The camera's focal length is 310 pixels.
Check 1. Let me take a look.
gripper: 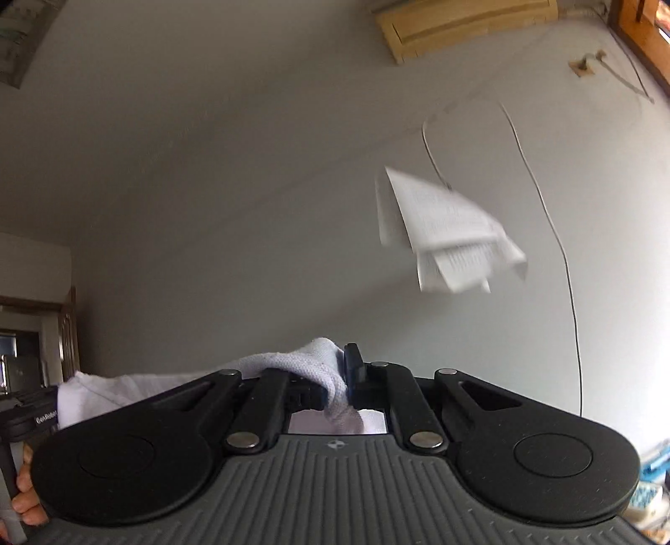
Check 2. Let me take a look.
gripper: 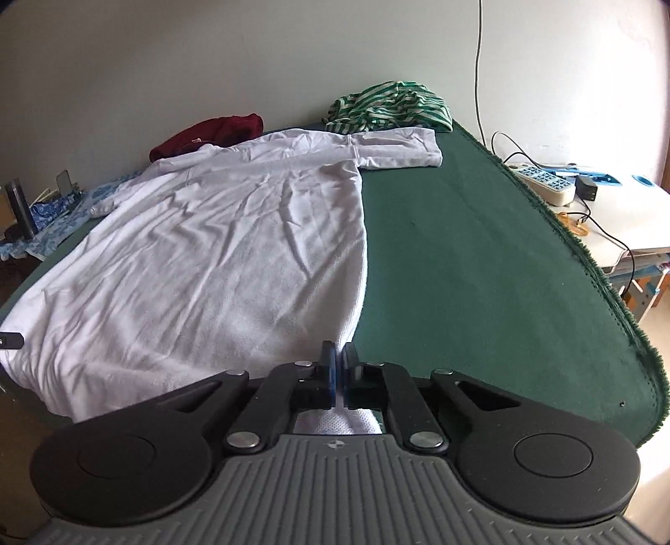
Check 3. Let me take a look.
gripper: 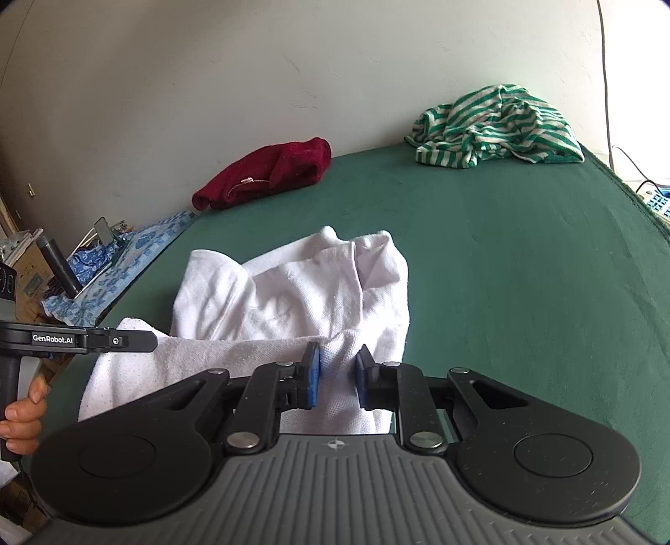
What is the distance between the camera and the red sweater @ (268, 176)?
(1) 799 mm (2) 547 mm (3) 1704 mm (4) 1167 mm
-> 2
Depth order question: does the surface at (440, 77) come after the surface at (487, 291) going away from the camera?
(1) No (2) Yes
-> 2
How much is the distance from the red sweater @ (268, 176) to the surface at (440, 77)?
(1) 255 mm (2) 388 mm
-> 2
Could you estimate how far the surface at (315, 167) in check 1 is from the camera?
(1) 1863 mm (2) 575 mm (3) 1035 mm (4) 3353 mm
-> 3
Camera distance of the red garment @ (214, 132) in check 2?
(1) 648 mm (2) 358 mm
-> 1
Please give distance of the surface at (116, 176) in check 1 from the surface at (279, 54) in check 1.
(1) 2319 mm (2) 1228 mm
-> 2
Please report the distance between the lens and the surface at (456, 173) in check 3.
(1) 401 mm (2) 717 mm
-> 1
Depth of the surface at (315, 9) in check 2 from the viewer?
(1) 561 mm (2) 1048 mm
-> 1
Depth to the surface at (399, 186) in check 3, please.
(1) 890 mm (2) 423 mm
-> 2
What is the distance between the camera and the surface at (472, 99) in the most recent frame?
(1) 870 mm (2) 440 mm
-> 2
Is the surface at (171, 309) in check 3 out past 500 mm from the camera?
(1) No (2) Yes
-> 1
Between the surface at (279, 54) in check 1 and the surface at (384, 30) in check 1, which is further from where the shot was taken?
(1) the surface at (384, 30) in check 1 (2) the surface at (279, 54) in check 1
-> 2
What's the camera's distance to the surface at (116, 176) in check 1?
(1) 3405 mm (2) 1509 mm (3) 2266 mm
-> 2
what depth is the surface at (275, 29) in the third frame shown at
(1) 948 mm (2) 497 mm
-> 2
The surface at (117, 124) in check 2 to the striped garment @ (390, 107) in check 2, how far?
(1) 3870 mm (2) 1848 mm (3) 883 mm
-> 3
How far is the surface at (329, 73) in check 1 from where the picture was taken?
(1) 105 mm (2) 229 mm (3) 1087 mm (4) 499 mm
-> 3
